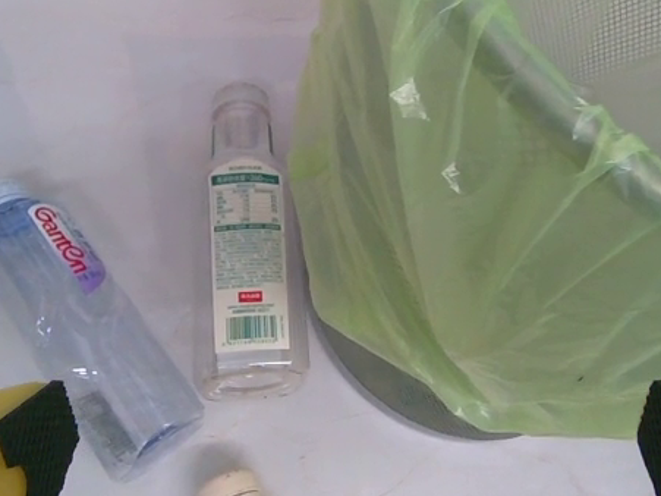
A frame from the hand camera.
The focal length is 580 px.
If the left half of the photo were blacked out, could you still see the blue-red logo? -> No
Swiping the blue-red logo toward the gripper: left or right, from the camera's view? -> Right
